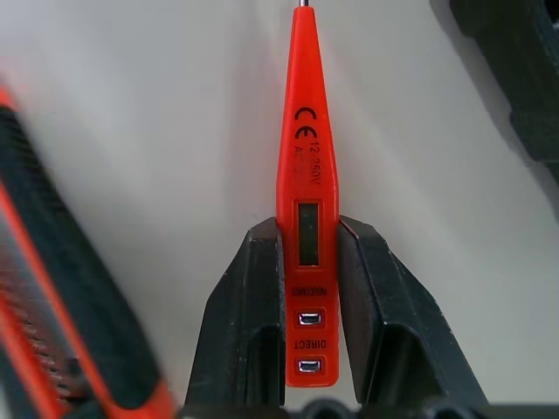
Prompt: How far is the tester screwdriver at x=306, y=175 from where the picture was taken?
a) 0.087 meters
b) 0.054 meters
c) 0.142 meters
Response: a

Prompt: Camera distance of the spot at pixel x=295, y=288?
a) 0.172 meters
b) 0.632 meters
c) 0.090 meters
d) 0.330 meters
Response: c

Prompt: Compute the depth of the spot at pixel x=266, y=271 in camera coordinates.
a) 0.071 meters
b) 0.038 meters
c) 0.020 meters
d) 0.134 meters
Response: a

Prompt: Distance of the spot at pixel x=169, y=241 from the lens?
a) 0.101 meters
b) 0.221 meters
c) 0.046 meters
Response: a

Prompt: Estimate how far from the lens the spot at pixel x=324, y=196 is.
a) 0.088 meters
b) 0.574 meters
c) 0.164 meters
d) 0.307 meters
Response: a

